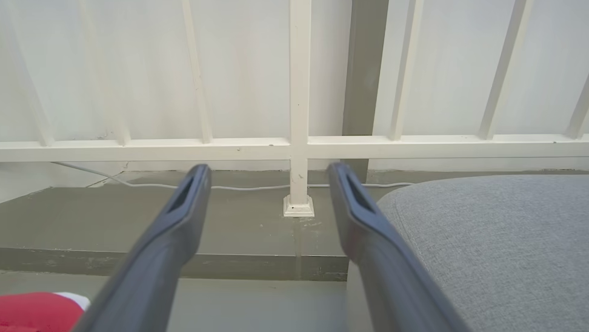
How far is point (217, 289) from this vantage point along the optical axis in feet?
2.04

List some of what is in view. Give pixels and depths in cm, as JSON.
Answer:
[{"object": "white railing", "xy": [299, 82], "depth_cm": 57.7}]

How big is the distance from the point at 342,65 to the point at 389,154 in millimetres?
306

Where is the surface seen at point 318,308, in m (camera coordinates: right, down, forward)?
(0.045, 0.276, 0.597)

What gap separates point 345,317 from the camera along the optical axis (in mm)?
585

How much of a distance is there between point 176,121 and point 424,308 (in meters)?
0.91

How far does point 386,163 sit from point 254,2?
0.58 m

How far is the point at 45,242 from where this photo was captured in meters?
0.62

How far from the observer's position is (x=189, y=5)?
1.636ft

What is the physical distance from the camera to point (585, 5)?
2.479 ft

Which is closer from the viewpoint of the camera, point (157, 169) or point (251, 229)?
point (251, 229)

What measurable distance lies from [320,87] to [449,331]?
83.2 cm

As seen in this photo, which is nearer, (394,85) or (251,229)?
(251,229)

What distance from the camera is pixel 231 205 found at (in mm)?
753

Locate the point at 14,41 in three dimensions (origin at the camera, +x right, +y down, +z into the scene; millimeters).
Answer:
(-576, -256, 517)

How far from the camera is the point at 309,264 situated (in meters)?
0.62

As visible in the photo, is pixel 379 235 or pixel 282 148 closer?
pixel 379 235

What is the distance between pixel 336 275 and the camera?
2.094 ft
